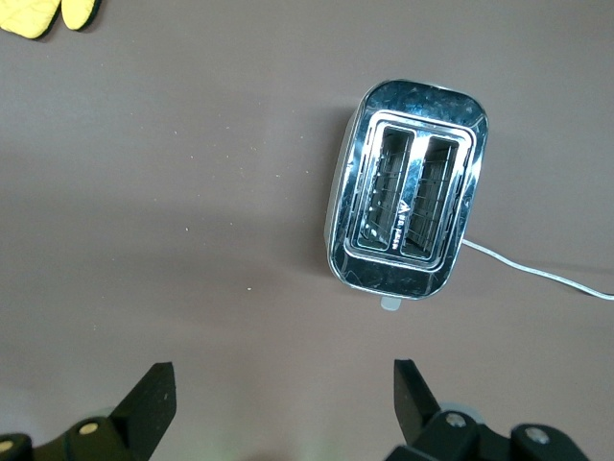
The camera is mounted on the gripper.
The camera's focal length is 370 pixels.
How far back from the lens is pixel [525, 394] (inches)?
Somewhere near 25.4 in.
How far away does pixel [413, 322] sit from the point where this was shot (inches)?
It's 24.8 in away.
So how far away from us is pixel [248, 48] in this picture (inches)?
Depth: 22.3 in.
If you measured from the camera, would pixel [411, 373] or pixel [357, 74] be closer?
Should be pixel [411, 373].
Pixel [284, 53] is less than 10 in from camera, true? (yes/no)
no
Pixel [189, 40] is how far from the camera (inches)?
Pixel [189, 40] sits about 22.3 in away.
